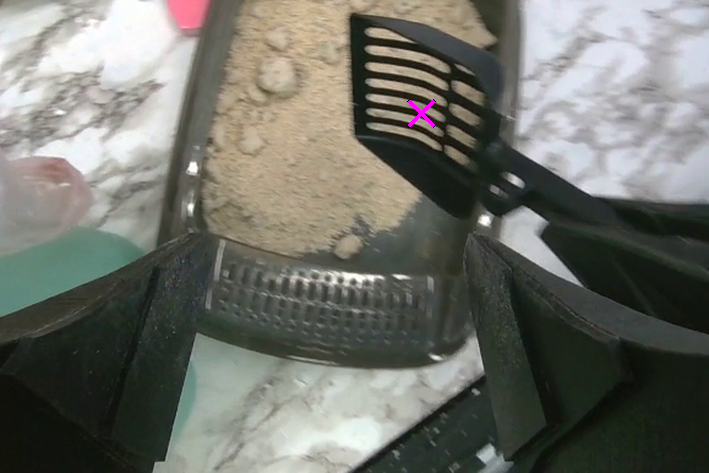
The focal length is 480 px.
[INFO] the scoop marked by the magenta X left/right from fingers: 5 centimeters right
